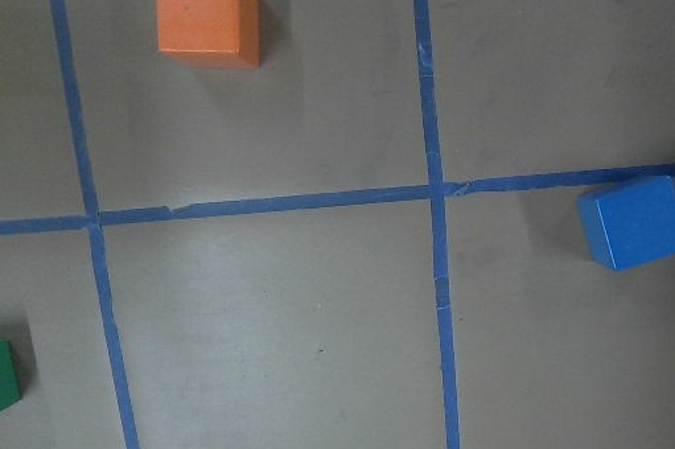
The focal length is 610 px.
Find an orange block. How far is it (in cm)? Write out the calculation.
Location: (208, 31)
Endpoints: (159, 31), (258, 31)
Span in pixels = 258 - 159 = 99 px
Actual span: about 6.1 cm
Distance = focal length * actual span / span in pixels = 610 * 6.1 / 99 = 37.6 cm
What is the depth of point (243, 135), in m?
0.421
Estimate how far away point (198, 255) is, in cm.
43.8
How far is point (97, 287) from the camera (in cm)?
44.1
